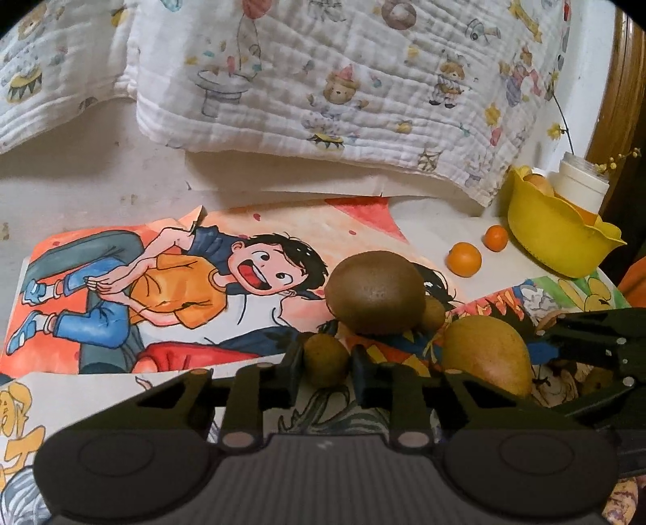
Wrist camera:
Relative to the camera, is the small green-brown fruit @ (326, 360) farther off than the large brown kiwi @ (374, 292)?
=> no
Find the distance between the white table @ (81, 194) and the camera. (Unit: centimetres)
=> The camera is 19 centimetres from the white table @ (81, 194).
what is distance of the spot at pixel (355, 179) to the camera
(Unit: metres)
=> 0.28 metres.
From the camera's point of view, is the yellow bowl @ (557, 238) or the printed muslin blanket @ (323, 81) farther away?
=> It's the yellow bowl.
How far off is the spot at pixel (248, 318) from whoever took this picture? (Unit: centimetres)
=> 19 centimetres from the camera.
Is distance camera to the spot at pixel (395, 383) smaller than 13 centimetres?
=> yes
